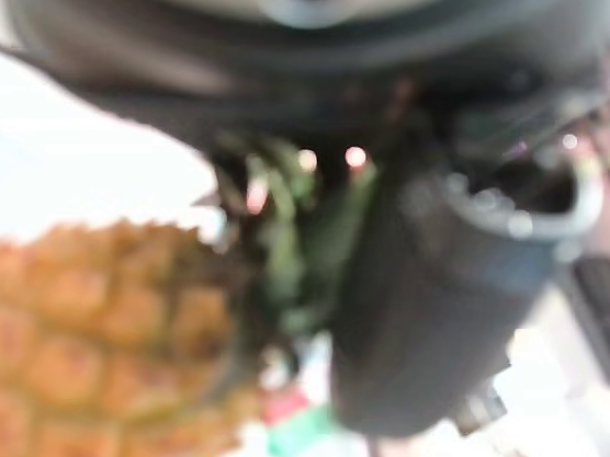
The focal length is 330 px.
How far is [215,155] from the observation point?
0.253 feet

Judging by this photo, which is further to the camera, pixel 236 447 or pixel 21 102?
pixel 21 102

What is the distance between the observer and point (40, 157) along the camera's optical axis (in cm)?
19.2

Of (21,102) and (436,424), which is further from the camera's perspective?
(21,102)

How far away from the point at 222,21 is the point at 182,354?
0.060 meters

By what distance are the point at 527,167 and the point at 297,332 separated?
5.7cm

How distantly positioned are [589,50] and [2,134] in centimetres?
23.5

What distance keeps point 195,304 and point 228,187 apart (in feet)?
0.096

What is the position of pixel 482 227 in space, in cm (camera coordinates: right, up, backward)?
(2.4, 0.0, -4.5)

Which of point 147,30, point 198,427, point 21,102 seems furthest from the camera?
point 21,102

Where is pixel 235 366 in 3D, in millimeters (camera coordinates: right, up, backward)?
(-16, -32, -74)

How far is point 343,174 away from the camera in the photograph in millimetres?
74

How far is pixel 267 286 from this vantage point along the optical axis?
7.9cm

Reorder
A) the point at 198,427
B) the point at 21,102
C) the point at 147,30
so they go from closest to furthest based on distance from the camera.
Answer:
the point at 147,30 < the point at 198,427 < the point at 21,102

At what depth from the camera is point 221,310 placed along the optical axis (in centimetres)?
7.5

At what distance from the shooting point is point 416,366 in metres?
0.062

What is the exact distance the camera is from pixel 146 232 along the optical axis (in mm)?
84

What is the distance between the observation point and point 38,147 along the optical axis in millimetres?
195

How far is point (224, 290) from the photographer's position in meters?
0.079

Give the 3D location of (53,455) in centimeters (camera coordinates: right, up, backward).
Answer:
(-4.5, -4.1, -5.7)

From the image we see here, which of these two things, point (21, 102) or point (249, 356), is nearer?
point (249, 356)

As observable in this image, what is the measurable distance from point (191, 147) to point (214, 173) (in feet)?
0.041
